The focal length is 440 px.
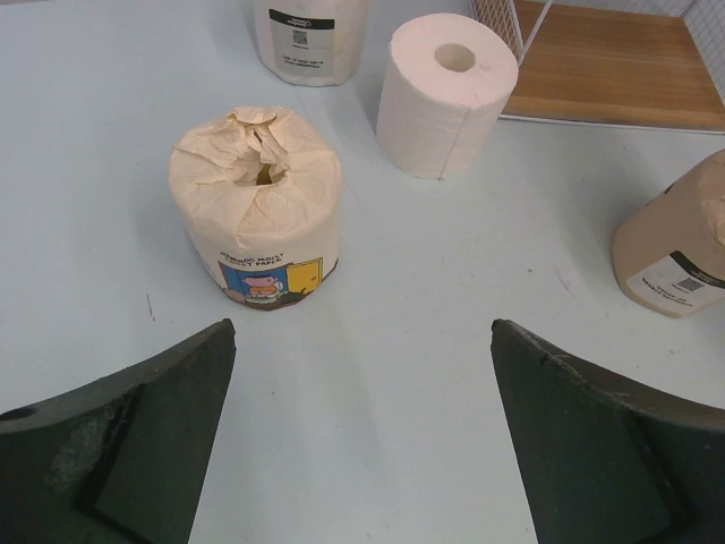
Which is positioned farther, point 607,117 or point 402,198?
point 607,117

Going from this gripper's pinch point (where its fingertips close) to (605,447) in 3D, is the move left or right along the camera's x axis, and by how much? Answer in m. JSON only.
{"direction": "right", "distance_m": 0.045}

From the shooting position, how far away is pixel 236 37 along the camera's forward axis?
489mm

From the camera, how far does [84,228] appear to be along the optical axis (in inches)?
14.83

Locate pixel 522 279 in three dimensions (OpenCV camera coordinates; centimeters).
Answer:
(14.5, 0.4, 41.1)

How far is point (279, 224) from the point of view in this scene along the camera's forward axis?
27.5 cm

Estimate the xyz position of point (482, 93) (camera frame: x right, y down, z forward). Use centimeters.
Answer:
(9.5, -14.9, 36.0)

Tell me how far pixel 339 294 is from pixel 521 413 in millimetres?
271

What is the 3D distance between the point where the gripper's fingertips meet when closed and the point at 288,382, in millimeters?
217

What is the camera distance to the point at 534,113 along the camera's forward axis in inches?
19.22

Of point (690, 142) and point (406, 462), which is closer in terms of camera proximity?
point (406, 462)

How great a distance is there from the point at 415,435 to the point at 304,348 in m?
0.111

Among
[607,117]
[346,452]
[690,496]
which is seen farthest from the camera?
[607,117]

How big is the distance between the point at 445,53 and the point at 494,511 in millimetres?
376

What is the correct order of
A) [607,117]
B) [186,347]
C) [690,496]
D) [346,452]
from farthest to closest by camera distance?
[607,117] > [346,452] > [186,347] > [690,496]

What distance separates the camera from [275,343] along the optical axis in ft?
1.175

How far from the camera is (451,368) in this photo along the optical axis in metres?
0.368

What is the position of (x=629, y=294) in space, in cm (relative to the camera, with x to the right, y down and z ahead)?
(24.9, 1.8, 41.5)

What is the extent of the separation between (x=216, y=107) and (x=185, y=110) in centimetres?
3.1

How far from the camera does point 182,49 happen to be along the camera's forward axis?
1.549 ft

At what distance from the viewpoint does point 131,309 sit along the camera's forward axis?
35.4cm

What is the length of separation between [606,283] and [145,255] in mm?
421

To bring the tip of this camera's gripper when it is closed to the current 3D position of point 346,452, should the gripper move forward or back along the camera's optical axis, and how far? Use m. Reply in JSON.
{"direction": "forward", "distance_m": 0.183}

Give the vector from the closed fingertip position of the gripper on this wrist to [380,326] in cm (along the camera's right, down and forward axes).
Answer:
(1.3, 2.6, 22.5)

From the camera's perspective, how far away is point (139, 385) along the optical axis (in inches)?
3.52

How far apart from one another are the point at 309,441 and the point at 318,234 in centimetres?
15.7

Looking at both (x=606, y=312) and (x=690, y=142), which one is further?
(x=690, y=142)
